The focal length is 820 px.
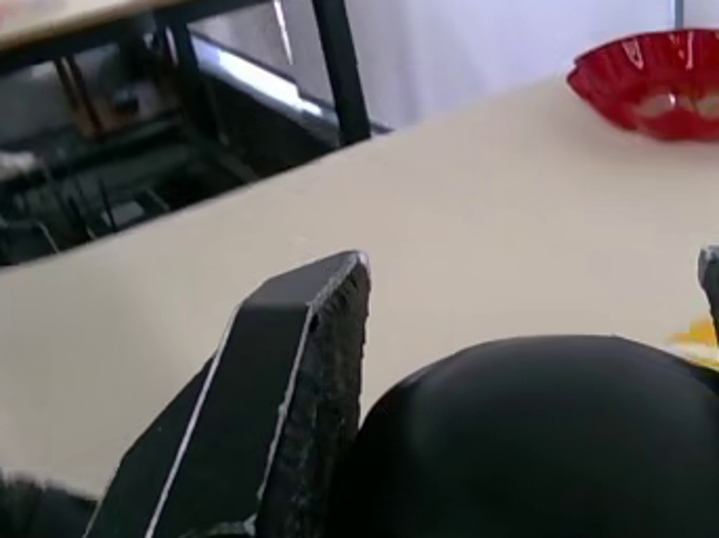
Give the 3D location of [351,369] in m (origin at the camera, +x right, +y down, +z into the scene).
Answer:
(-0.001, 0.011, 0.088)

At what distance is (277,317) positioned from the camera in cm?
7.5

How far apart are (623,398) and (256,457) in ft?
0.11

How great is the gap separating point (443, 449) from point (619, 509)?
16 millimetres

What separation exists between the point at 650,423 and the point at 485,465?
0.01m

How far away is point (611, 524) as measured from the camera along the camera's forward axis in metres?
0.07

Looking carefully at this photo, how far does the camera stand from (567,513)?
0.07 metres

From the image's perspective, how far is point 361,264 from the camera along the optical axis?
0.09m

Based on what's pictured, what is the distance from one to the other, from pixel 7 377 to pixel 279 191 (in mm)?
289

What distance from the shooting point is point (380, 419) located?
0.08m

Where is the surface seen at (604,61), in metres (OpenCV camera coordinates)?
(0.257, -0.218, 0.831)

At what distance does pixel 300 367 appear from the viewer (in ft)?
0.23

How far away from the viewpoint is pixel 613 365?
77 millimetres

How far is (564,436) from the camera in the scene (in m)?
0.07

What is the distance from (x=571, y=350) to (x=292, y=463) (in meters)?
0.03

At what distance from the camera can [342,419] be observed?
8.3 centimetres

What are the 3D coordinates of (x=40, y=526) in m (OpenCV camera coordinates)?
(-0.113, 0.092, 0.312)
